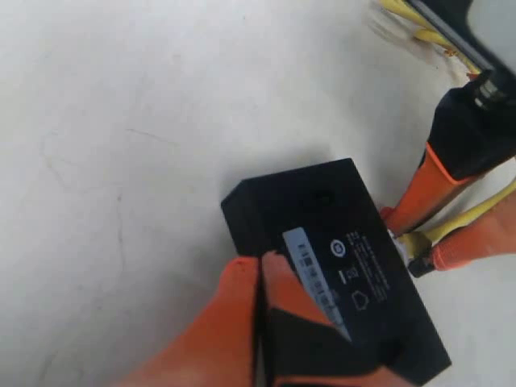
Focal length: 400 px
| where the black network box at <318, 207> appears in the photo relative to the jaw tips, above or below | Above. |
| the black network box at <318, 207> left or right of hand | Right. |
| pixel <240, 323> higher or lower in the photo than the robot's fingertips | Lower. |
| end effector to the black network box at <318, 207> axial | 2.7 centimeters. |
